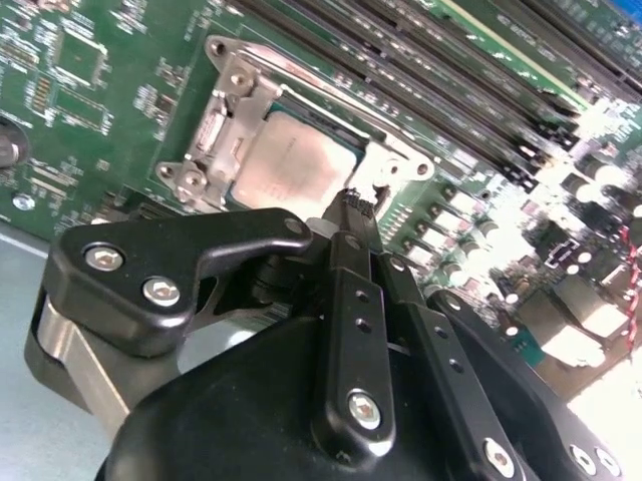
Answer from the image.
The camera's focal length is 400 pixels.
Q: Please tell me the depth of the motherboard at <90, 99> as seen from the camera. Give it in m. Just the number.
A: 0.16
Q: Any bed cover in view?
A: No
